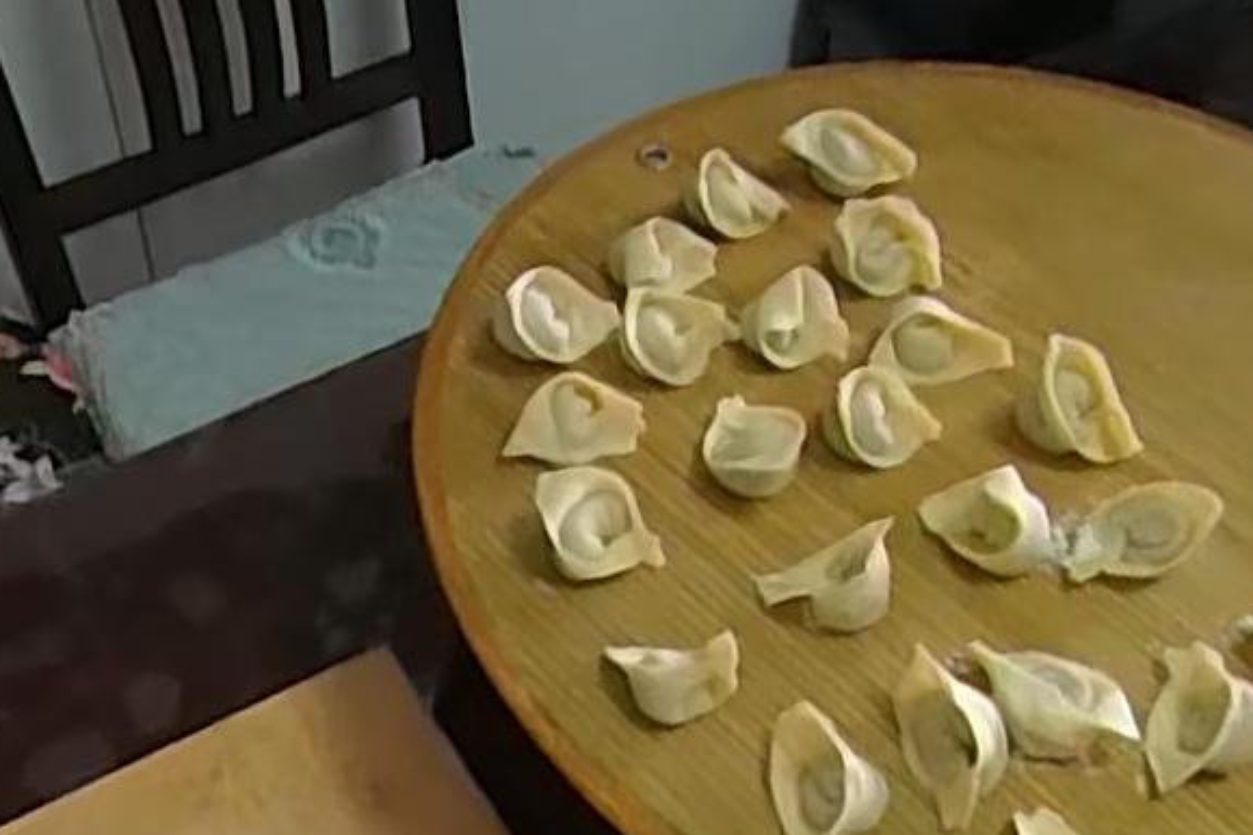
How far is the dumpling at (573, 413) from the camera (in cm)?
51.6
